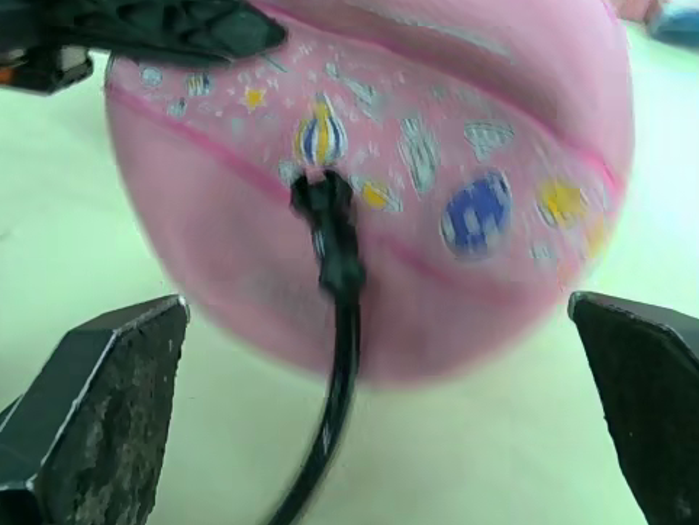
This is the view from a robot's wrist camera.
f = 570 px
In terms of depth, which comes first from the camera: the spot at (x=515, y=190) or the spot at (x=222, y=240)? Answer: The spot at (x=515, y=190)
How far from the spot at (x=328, y=131) is the spot at (x=303, y=206)? Answer in centimetres. Answer: 2.6 cm
From the camera, how far is the spot at (x=328, y=131)? Answer in centimetres. Answer: 17.9 cm
